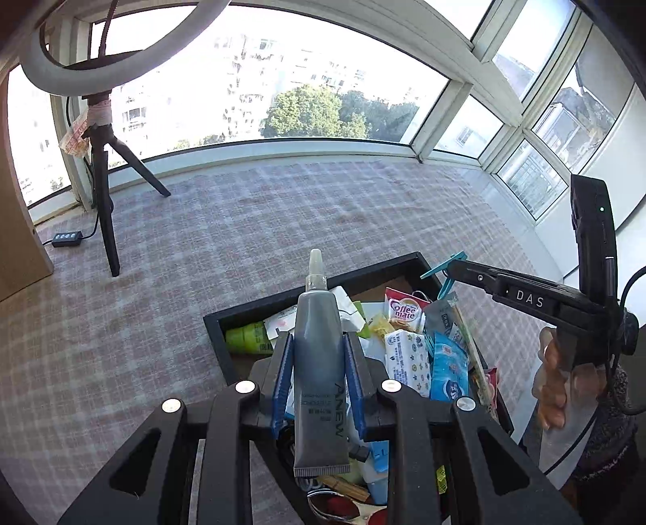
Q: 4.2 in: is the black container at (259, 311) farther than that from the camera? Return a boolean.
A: true
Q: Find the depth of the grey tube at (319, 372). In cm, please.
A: 10.7 cm
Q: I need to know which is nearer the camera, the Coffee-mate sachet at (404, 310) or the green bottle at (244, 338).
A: the green bottle
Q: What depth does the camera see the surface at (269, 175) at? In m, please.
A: 0.428 m
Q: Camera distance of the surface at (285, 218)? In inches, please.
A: 15.0 in
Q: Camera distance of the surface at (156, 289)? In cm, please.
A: 25.7 cm
